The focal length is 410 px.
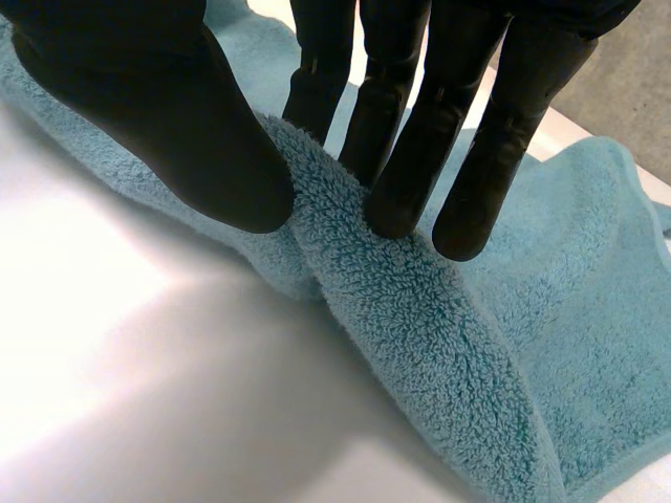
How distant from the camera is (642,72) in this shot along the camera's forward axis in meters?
0.562

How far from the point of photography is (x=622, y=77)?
0.578 metres

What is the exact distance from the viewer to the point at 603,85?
23.45 inches
